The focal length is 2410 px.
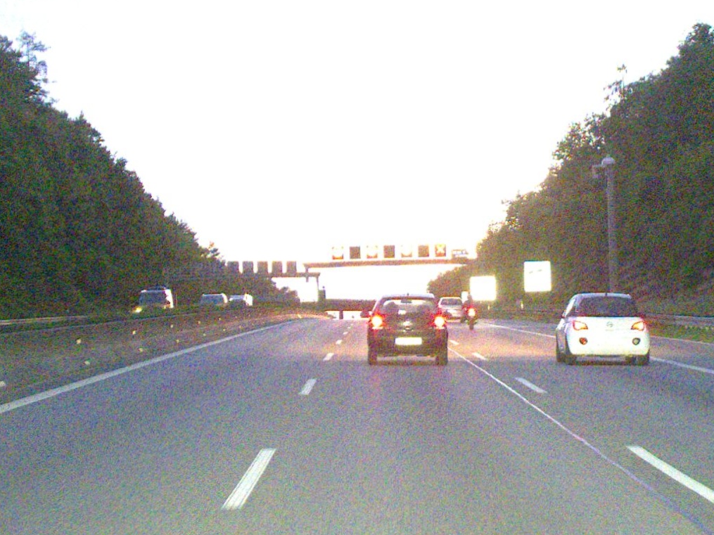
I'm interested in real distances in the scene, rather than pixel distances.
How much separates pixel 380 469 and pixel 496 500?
9.87ft

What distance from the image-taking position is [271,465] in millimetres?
20181

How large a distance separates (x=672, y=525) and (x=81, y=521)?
3.82 meters

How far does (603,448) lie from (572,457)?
1.21 metres

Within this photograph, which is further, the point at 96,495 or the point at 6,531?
the point at 96,495

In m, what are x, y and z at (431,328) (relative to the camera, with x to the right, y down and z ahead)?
(1.43, 1.16, 46.36)

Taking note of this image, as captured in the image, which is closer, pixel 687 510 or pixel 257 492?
pixel 687 510

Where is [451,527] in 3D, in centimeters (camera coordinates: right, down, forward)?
(59, 163, 1513)

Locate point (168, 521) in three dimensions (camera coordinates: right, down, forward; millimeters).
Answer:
(-1217, 1630, 15580)

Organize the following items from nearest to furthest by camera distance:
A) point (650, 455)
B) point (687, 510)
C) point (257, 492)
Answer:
point (687, 510)
point (257, 492)
point (650, 455)

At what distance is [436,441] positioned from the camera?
2351 centimetres

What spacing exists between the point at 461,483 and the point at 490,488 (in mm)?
333

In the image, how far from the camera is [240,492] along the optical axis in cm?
1768

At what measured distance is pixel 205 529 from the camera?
15.0m

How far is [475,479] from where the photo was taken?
62.7 ft

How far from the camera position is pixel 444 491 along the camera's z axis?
58.3 feet

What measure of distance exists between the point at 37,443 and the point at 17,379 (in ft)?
36.7

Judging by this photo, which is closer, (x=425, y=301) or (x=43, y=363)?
(x=43, y=363)

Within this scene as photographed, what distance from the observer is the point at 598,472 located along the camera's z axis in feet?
65.2

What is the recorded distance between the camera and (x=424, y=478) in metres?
19.2

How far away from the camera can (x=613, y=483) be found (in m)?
18.6

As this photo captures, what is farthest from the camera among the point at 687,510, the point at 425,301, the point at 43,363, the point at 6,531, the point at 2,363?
the point at 425,301

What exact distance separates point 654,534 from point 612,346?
106ft
